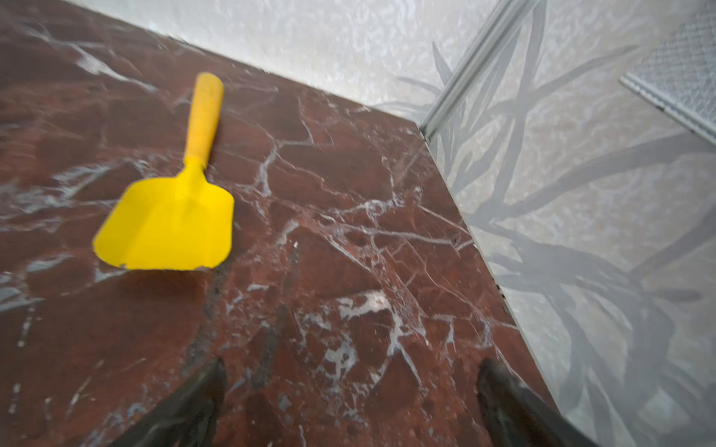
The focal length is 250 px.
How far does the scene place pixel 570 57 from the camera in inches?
12.81

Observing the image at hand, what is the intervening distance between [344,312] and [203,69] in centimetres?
31.8

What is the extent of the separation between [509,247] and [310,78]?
1.330 feet

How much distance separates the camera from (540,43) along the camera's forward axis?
0.360 m

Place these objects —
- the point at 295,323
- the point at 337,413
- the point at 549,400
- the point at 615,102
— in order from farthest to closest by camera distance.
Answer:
the point at 615,102 → the point at 549,400 → the point at 295,323 → the point at 337,413

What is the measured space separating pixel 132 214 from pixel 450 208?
1.147 feet

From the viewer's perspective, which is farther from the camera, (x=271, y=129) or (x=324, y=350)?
(x=271, y=129)

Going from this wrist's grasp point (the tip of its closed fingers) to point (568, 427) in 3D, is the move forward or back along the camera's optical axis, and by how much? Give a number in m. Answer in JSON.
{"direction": "back", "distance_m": 0.033}

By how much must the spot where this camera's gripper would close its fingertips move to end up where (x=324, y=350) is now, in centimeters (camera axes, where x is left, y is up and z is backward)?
(1.6, -3.5, -9.0)

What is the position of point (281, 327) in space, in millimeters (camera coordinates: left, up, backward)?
(48, -68, -181)

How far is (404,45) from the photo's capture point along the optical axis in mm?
416

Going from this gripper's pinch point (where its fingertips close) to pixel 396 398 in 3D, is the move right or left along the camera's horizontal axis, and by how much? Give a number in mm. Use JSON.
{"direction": "right", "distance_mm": 37}

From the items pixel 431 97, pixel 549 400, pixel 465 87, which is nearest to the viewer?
pixel 549 400

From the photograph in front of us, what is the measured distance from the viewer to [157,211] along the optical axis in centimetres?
18.0

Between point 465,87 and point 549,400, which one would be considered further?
point 465,87

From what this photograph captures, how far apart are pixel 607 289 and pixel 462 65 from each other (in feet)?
1.256

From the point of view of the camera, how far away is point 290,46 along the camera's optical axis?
38.6 centimetres

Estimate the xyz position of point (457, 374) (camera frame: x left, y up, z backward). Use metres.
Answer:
(-0.094, -0.120, -0.217)

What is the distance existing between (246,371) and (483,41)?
0.533 m

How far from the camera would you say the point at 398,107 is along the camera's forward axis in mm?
494

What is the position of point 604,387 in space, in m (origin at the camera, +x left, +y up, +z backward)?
(-0.274, -0.163, -0.269)

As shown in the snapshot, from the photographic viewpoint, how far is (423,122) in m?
0.514

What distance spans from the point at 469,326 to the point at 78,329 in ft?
0.970

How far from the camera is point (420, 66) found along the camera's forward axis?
445 millimetres

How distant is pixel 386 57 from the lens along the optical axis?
16.69 inches

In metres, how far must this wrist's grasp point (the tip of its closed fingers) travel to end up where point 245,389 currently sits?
0.095

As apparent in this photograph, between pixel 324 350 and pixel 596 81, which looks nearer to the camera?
pixel 324 350
